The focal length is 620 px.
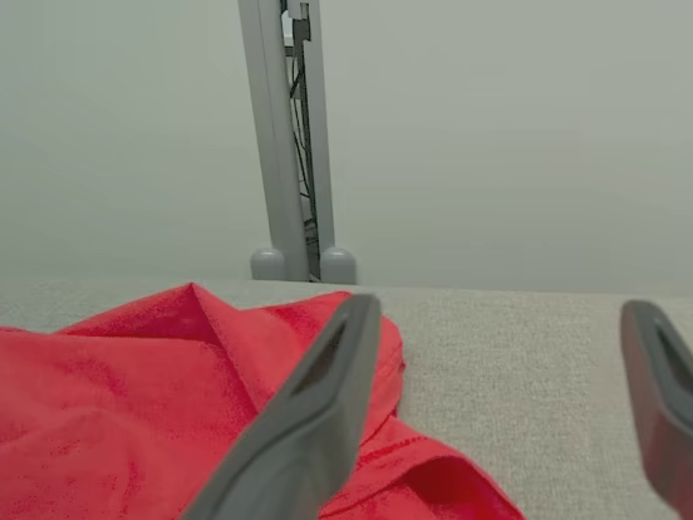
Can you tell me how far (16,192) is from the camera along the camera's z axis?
2.510 feet

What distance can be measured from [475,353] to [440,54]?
38.4 cm

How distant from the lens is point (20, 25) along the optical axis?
682 mm

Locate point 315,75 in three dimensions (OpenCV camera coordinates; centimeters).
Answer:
(-2.8, -18.6, 65.6)

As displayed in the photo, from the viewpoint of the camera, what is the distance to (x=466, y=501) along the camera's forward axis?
22.0 cm

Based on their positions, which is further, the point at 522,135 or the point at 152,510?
the point at 522,135

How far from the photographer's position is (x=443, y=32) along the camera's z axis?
60.9 centimetres

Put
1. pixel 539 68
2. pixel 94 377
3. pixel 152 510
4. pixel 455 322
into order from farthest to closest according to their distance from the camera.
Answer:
pixel 539 68 → pixel 455 322 → pixel 94 377 → pixel 152 510

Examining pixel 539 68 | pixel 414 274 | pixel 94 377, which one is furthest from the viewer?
pixel 414 274

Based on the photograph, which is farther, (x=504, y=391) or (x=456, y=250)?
(x=456, y=250)

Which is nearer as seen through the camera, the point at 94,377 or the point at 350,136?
the point at 94,377

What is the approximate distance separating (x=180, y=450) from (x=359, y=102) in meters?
0.470

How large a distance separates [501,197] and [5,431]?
0.518 meters

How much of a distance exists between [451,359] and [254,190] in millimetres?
435

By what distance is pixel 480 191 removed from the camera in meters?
0.672

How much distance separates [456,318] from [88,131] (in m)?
0.499

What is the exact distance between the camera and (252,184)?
28.15 inches

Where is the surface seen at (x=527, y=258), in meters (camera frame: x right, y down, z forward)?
(0.207, -0.004, 0.694)

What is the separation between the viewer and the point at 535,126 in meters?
0.628

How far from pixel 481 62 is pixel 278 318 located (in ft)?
1.332

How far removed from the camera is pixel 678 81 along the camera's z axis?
1.893ft

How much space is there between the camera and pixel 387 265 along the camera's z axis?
29.05 inches

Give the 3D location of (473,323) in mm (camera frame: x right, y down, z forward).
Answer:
(76, 38, 369)
